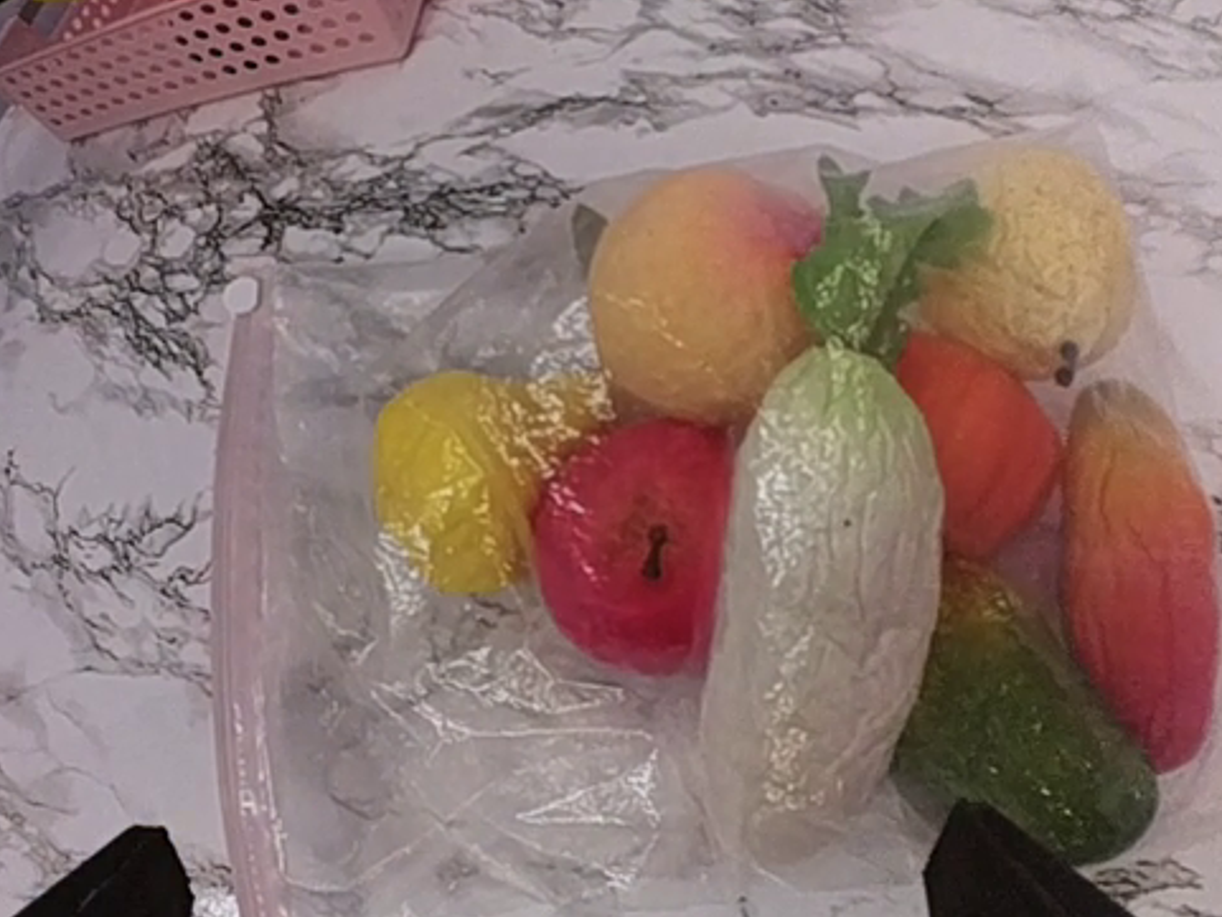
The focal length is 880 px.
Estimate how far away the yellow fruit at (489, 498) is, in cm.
27.5
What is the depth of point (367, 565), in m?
0.329
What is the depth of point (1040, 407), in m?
0.220
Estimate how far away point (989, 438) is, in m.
0.210
